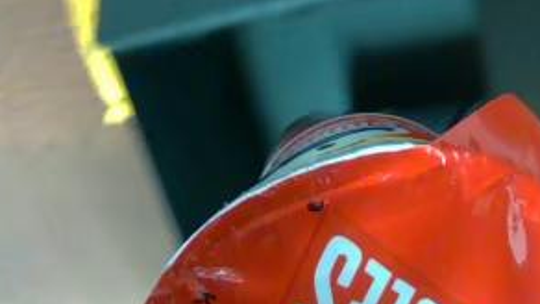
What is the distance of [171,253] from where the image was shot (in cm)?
50.1

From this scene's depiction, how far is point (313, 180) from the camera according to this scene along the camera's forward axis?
0.246 ft

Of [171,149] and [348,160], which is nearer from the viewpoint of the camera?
[348,160]

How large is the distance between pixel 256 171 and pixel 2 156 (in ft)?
1.22

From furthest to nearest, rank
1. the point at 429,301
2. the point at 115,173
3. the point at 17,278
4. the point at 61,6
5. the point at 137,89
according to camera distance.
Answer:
the point at 17,278 → the point at 115,173 → the point at 61,6 → the point at 137,89 → the point at 429,301

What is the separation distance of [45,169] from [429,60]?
42.5cm

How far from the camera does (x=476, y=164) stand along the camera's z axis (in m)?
0.07

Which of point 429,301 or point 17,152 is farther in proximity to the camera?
point 17,152

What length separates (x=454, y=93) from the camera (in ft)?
0.87

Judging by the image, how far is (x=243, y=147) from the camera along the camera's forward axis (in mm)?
358

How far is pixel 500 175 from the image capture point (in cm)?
7.1

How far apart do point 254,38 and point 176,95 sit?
0.175 ft

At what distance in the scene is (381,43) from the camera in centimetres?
28.4

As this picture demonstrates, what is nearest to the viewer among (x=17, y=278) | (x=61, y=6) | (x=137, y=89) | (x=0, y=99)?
(x=137, y=89)

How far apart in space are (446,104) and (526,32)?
0.08 meters

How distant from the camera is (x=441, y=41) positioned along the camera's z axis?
0.26 metres

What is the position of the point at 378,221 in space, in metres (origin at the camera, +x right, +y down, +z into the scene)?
(0.014, 0.009, 0.074)

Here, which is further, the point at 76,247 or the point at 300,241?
the point at 76,247

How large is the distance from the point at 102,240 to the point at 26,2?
208mm

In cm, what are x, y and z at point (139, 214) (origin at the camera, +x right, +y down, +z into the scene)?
(-10.0, 4.9, 50.9)

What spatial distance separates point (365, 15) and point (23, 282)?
60.5 cm

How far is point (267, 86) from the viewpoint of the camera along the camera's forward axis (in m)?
0.35

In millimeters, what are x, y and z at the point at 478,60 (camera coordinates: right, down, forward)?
(91, -40, 251)
